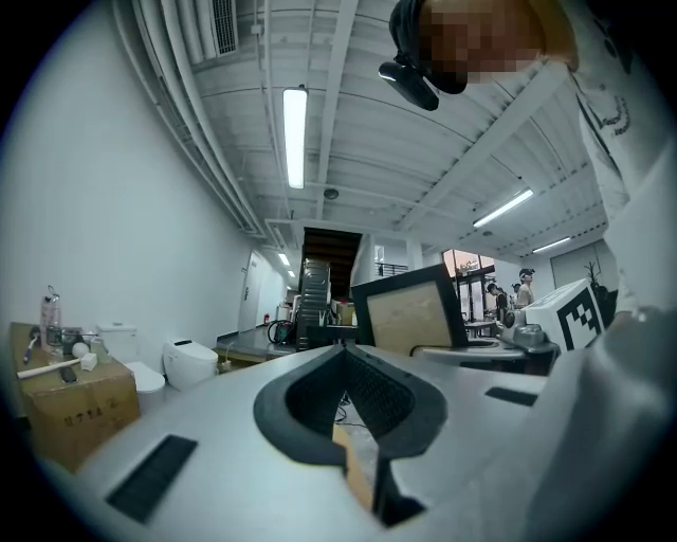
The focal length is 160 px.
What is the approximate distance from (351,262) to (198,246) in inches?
121.60

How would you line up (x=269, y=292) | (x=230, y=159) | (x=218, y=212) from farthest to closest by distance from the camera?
(x=269, y=292) → (x=218, y=212) → (x=230, y=159)

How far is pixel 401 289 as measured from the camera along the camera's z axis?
161 millimetres

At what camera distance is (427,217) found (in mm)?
2831

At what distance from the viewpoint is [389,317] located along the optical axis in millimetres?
159

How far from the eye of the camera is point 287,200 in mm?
2351

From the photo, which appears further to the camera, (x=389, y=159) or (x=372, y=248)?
(x=372, y=248)

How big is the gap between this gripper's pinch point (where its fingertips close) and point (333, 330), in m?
1.99

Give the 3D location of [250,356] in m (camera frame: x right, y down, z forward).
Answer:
(-1.420, 1.358, 2.090)

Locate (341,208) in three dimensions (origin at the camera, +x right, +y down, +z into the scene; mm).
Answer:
(-18, -1079, 2743)

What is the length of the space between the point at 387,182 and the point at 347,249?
1.89m

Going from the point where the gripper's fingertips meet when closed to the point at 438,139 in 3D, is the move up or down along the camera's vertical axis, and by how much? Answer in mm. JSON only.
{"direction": "up", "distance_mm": 1471}

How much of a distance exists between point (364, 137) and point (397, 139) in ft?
1.18

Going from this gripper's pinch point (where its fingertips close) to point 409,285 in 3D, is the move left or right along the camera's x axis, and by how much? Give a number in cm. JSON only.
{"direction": "right", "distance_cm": 6.3}

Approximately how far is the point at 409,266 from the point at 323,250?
193.0cm

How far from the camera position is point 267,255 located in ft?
14.93

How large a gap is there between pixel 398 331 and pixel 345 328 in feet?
6.45

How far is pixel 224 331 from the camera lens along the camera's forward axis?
2456 mm

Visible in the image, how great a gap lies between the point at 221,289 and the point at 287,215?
1.85 meters

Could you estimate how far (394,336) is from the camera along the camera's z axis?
0.503 feet

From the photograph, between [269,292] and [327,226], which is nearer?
[327,226]

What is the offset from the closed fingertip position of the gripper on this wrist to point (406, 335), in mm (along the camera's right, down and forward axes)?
(58, 14, 39)

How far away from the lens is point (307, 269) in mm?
2871

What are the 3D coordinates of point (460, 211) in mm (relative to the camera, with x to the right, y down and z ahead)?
(2185, -1058, 2463)

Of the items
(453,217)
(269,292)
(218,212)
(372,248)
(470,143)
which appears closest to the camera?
(470,143)

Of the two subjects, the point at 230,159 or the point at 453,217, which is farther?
the point at 453,217

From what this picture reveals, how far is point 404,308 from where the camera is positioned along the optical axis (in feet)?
0.51
